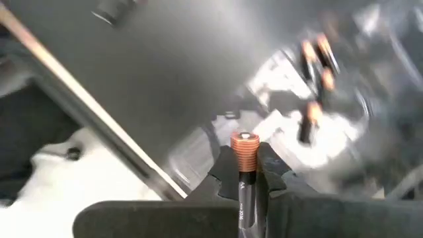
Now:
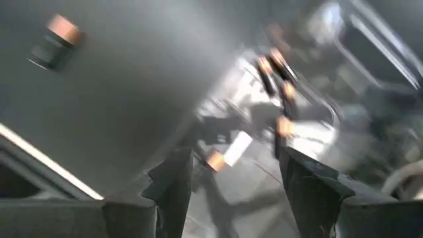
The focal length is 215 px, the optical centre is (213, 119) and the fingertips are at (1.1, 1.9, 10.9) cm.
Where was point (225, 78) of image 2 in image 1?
[266, 59]
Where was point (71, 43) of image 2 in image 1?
[135, 2]
